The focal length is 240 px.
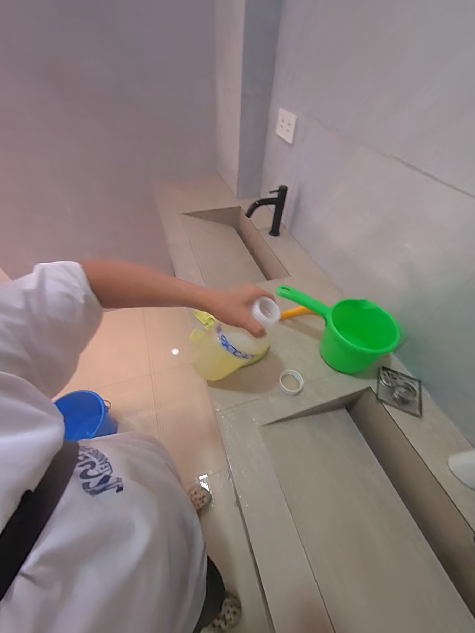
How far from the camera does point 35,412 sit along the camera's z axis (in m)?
0.207

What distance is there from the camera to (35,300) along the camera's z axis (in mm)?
244

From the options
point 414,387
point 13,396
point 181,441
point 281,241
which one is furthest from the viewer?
point 181,441

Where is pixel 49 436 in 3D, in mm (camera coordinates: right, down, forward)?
(-162, 104, 207)

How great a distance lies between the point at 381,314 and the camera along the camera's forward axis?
0.527 metres

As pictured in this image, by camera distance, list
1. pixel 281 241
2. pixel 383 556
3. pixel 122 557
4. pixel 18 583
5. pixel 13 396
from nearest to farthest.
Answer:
pixel 18 583 → pixel 13 396 → pixel 122 557 → pixel 383 556 → pixel 281 241

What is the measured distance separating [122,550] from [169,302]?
279 mm

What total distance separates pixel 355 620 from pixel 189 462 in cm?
98.8

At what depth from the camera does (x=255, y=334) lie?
0.350 metres

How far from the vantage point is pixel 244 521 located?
380 mm

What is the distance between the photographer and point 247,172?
1027 mm

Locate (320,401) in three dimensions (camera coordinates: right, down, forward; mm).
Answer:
(173, 177, 500)

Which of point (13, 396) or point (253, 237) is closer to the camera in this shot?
point (13, 396)

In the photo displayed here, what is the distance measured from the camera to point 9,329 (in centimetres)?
20.7

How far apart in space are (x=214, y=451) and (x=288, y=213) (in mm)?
1143

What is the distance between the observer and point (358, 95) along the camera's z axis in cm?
72.2

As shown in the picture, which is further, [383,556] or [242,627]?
[242,627]

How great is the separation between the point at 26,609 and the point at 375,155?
853mm

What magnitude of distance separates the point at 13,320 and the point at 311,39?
1.214 m

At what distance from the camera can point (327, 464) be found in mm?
463

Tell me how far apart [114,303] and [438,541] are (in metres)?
0.744

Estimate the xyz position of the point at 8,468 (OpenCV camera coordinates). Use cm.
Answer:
(-16.0, 10.7, 16.8)
